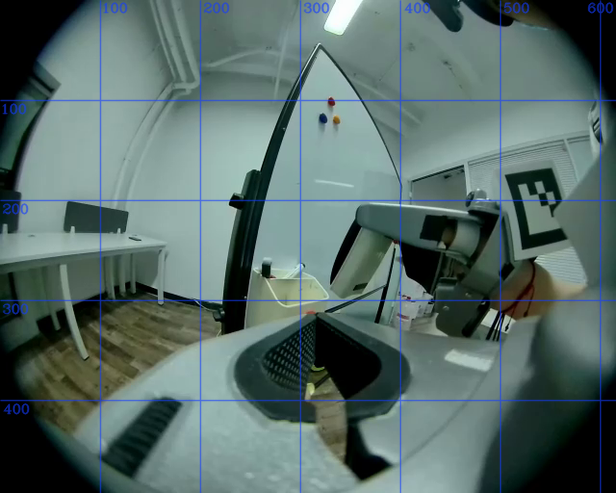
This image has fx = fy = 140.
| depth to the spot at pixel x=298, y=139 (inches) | 11.0 |
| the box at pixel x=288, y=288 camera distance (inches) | 9.9 |
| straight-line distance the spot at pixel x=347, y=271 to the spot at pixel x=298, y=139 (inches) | 11.7 |
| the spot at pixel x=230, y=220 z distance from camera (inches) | 61.2 |
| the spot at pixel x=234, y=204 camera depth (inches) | 8.4 |
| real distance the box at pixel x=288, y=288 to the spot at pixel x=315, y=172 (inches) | 10.6 |
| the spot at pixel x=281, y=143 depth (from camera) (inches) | 9.9 |
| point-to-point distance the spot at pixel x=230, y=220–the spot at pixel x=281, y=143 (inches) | 62.0 |
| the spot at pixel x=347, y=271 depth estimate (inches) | 6.2 |
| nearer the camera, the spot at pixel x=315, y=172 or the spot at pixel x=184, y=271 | spot at pixel x=315, y=172 |
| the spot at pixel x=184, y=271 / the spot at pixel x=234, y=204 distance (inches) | 75.2 |
